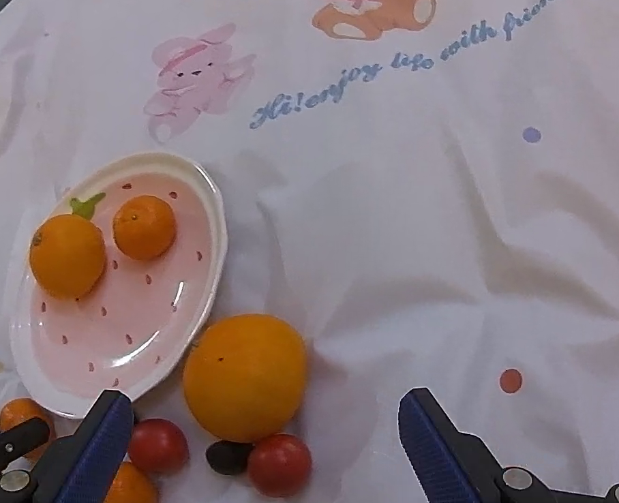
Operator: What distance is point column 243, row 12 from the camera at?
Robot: 14.0 inches or so.
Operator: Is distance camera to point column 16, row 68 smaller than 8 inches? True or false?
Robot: false
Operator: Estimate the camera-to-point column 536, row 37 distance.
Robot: 8.9 inches or so.
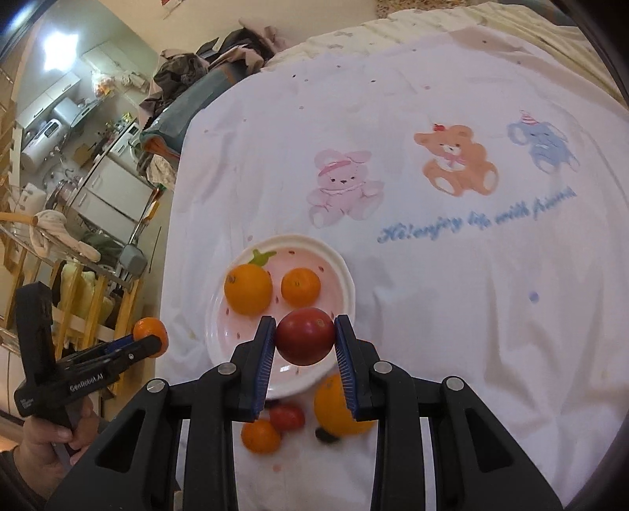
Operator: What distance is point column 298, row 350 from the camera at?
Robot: 4.3 inches or so.
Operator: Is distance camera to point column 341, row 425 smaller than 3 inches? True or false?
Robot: false
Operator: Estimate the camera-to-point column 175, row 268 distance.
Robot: 15.5 inches or so.
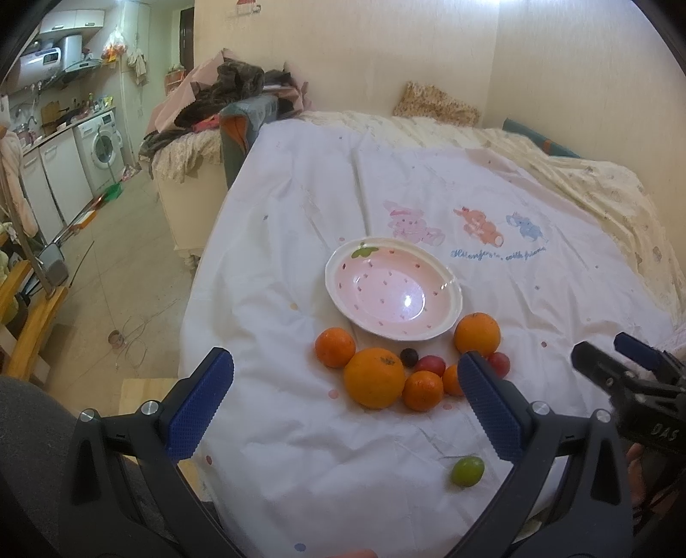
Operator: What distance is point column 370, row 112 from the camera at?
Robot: 59.2 inches or so.
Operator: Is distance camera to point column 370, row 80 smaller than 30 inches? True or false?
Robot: false
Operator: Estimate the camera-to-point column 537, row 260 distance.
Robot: 17.6 inches or so.
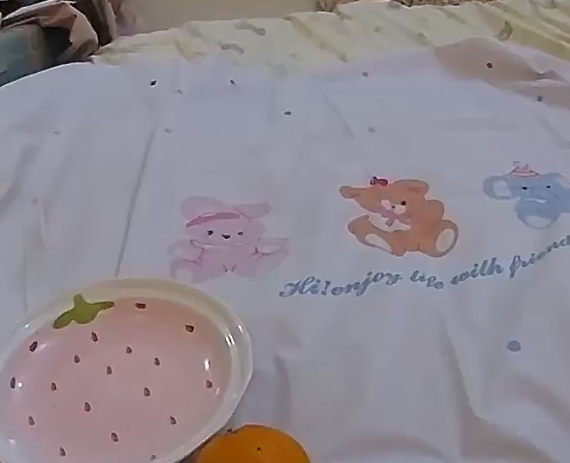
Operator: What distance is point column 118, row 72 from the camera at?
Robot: 36.2 inches or so.
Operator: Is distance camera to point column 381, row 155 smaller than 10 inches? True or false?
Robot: false
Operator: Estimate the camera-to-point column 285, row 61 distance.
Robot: 40.8 inches or so.
